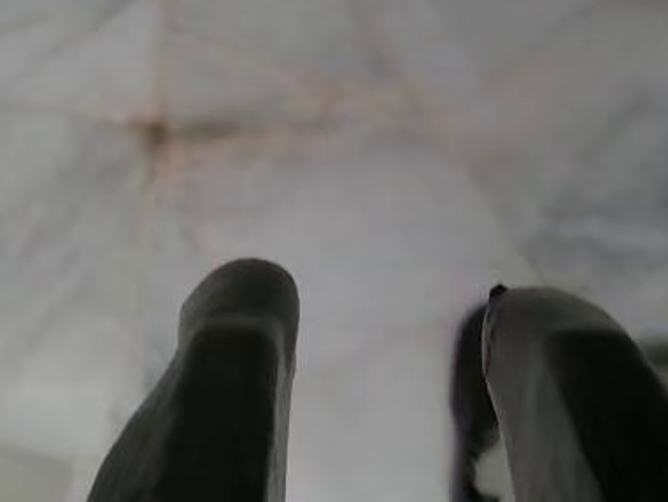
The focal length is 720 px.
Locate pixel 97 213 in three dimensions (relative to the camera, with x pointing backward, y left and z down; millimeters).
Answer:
(-679, 227, -36)

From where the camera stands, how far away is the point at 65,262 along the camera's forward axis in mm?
681

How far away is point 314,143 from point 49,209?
0.869 ft

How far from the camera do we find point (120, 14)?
681 mm

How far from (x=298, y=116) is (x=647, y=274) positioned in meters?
0.345

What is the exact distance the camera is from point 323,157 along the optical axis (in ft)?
2.161

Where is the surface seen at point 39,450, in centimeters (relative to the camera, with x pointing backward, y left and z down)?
(-68.0, 28.2, 19.0)

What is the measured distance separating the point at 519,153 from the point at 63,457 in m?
0.512

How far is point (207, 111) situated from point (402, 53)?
190mm

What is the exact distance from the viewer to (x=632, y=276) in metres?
0.636

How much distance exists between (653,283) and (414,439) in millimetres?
254

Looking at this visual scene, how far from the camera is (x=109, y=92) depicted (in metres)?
0.680

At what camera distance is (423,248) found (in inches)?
25.58

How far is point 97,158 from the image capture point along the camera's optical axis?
680mm

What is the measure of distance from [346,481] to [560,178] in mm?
335

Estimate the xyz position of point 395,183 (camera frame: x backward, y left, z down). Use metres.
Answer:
(-0.653, -0.055, -0.061)

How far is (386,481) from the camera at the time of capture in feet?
2.124

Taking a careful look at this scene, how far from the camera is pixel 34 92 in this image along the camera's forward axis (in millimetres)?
689
